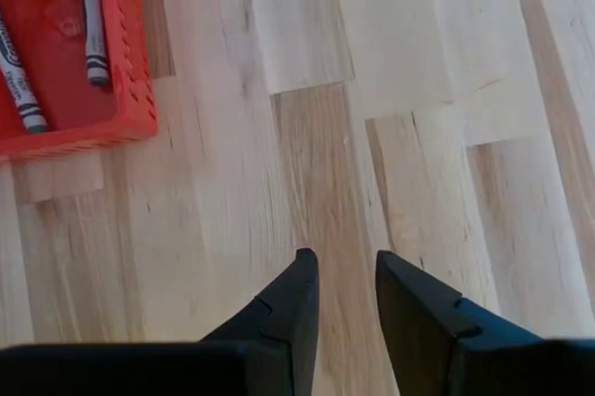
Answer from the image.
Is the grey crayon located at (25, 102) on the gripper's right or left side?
left

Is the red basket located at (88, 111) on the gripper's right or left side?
left

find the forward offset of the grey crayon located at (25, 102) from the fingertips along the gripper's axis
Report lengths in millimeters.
80 mm

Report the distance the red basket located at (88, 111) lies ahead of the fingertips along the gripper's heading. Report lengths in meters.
0.087 m

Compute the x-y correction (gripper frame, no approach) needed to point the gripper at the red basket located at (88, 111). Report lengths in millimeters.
124 mm left, 36 mm up

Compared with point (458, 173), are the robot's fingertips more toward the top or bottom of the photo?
bottom

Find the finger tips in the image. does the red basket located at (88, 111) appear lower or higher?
higher

